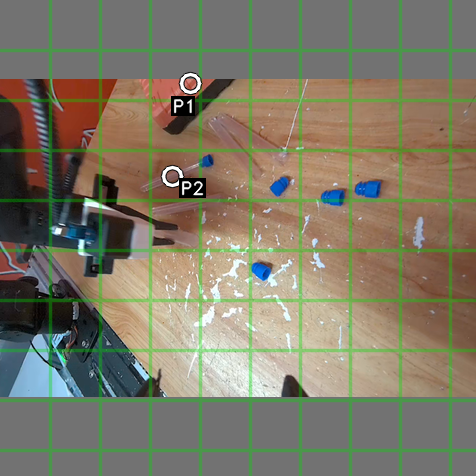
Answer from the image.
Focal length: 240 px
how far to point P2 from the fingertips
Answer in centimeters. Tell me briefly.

It measures 38.2 centimeters.

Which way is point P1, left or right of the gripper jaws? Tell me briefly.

Left, no doubt.

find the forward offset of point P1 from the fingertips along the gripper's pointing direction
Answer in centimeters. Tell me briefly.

Around 38.2 centimeters to go.

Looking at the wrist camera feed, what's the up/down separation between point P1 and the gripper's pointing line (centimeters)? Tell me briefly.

14.9 centimeters up relative to the gripper axis.

